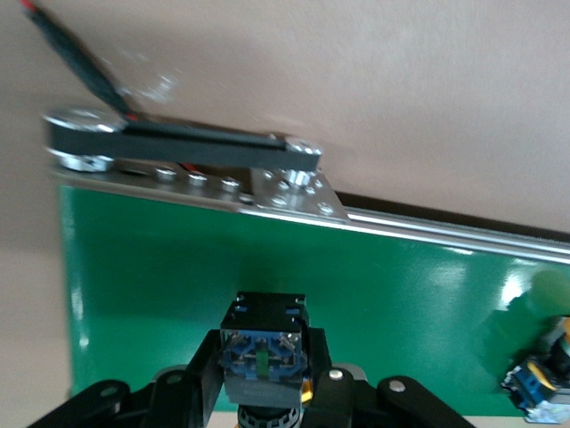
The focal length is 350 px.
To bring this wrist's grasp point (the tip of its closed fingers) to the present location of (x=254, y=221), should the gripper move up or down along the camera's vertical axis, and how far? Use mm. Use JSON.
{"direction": "up", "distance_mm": 60}

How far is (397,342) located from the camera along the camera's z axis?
0.722 feet

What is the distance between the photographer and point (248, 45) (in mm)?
191

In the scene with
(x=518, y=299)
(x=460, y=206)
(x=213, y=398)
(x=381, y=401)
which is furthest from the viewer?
(x=460, y=206)

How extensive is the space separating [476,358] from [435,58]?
20.2cm

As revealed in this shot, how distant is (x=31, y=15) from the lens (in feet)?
0.554

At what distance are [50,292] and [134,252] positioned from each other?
13.7 centimetres

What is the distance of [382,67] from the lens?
0.676 ft

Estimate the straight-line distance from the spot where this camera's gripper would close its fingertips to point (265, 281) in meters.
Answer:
0.035

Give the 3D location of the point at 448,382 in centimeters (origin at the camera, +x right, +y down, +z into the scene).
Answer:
(11.6, 11.8, 24.7)

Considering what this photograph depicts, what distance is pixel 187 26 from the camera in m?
0.182

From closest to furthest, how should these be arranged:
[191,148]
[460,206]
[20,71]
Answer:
[191,148] → [20,71] → [460,206]

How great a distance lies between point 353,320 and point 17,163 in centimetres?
22.1

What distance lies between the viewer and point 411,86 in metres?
0.214

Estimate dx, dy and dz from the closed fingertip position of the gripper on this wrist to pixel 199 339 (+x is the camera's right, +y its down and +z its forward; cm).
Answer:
(-4.0, 0.7, 3.2)

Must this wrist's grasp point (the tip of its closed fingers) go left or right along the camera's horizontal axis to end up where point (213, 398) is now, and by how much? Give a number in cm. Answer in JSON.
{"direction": "left", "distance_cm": 2.0}

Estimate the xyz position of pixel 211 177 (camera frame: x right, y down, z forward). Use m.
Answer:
(-0.038, -0.020, 0.170)

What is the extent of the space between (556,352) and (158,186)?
10.85 inches

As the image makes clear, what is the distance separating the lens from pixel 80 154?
0.144 meters

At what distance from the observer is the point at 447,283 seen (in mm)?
203

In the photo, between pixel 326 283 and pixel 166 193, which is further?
pixel 326 283

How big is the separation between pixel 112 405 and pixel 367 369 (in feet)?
0.557

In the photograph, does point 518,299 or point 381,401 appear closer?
point 381,401

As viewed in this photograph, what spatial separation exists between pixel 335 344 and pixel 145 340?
111 millimetres

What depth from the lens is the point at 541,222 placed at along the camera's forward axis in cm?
28.3

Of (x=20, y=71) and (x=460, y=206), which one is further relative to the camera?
(x=460, y=206)

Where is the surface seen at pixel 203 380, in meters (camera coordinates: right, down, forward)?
(-0.030, 0.059, 0.124)
